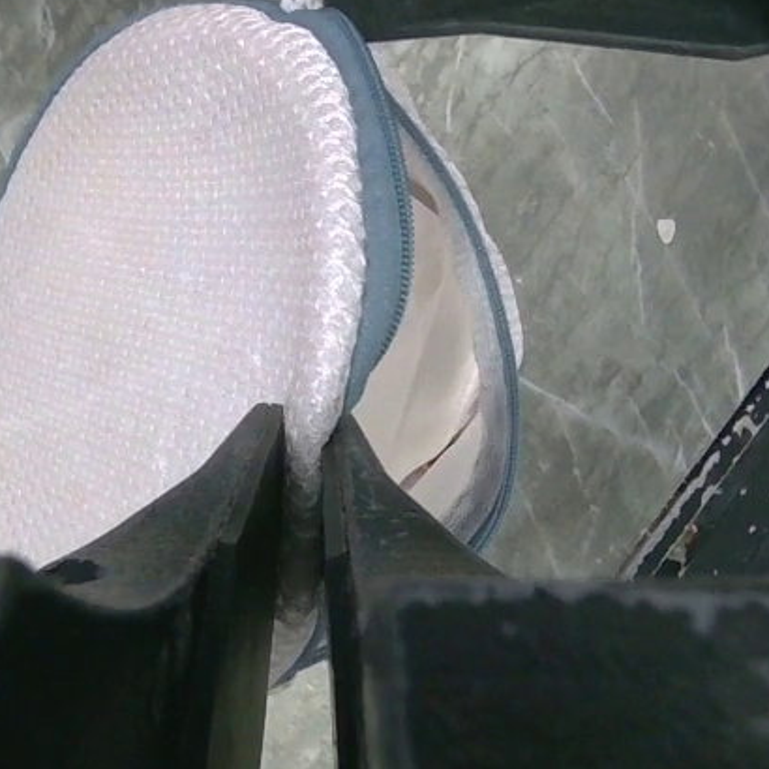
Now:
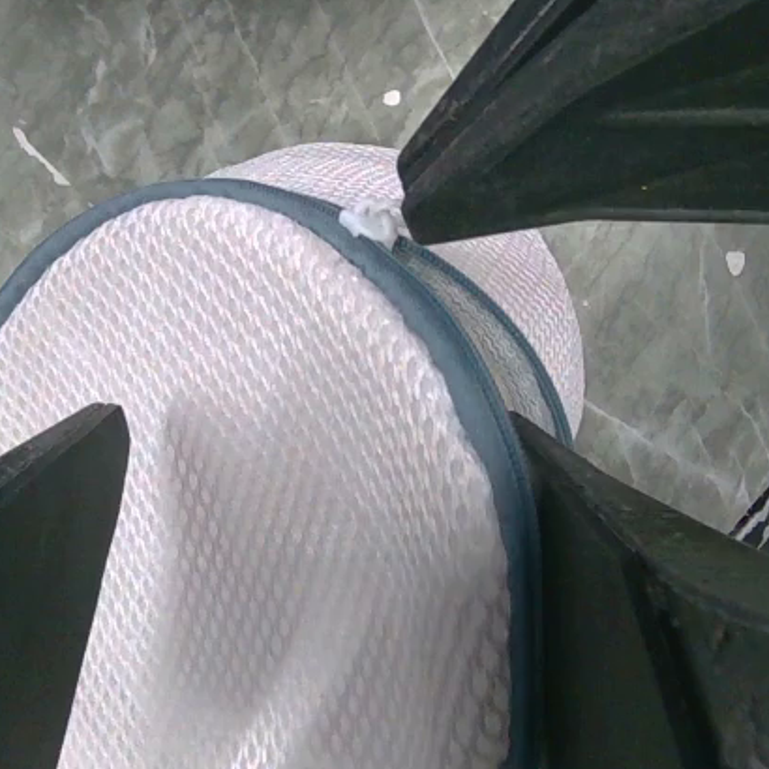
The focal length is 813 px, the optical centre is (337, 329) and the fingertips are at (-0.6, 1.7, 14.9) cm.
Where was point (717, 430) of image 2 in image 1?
[653, 400]
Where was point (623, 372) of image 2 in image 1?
[559, 348]
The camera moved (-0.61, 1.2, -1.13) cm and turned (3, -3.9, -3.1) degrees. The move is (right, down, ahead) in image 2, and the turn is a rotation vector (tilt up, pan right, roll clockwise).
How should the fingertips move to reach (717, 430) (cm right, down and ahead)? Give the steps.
Same point in image 1: (653, 400)
Lens distortion: small
Without the rotation = (653, 400) rotated by (-3, 3.9, 3.1) degrees = (715, 465)
Shift in y = 465 - 430 = 35 px
Pixels from centre = 465 - 329 = 136 px
Depth = (focal length · move down - pixels from centre · move ahead) / shift = (813 · 1.2 - 136 · (-1.13)) / 35 = (975.6 - (-153.68)) / 35 = 1129.28 / 35 = 32.3 cm
Right of the camera = (x - centre x) · depth / focal length = (717 - 337) · 32.3 / 813 = 15.1 cm
Down from the camera = (y - centre y) · depth / focal length = (430 - 329) · 32.3 / 813 = 4.0 cm
From the fingertips = (right, down, depth) - fingertips = (15.1, 4.0, 32.3) - (-0.6, 1.7, 14.9) = (15.7, 2.3, 17.4) cm
Between the fingers? no
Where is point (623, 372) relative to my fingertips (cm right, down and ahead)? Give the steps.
Same point in image 1: (559, 348)
Lens distortion: small
Without the rotation = (559, 348) rotated by (-3, 3.9, 3.1) degrees = (618, 405)
Shift in y = 405 - 372 = 33 px
Pixels from centre = 405 - 329 = 76 px
Depth = (focal length · move down - pixels from centre · move ahead) / shift = (813 · 1.2 - 76 · (-1.13)) / 33 = (975.6 - (-85.88)) / 33 = 1061.48 / 33 = 32.2 cm
Right of the camera = (x - centre x) · depth / focal length = (623 - 337) · 32.2 / 813 = 11.3 cm
Down from the camera = (y - centre y) · depth / focal length = (372 - 329) · 32.2 / 813 = 1.7 cm
From the fingertips = (right, down, depth) - fingertips = (11.3, 1.7, 32.2) - (-0.6, 1.7, 14.9) = (11.9, 0.0, 17.3) cm
Between the fingers? no
